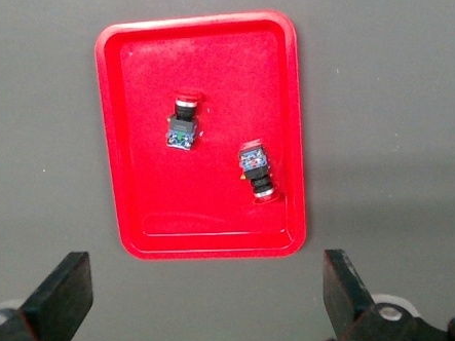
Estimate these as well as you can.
How much reach is still needed along the approach axis to get level with the red tray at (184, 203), in cm?
41.1
How far is the red tray displaced sideways from the gripper fingers, in cm?
6.3 left
